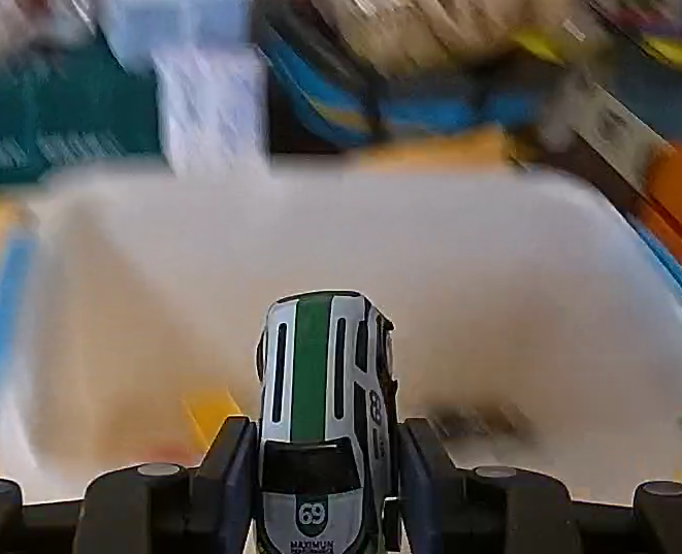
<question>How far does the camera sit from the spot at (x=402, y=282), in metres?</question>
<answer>0.381 metres</answer>
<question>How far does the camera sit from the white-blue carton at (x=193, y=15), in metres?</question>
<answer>0.527 metres</answer>
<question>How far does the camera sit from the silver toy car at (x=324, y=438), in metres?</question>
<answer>0.132 metres</answer>
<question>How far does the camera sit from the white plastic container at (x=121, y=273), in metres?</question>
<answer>0.342 metres</answer>
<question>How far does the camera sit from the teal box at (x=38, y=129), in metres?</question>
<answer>0.516 metres</answer>
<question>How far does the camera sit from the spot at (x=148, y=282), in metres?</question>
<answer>0.351 metres</answer>
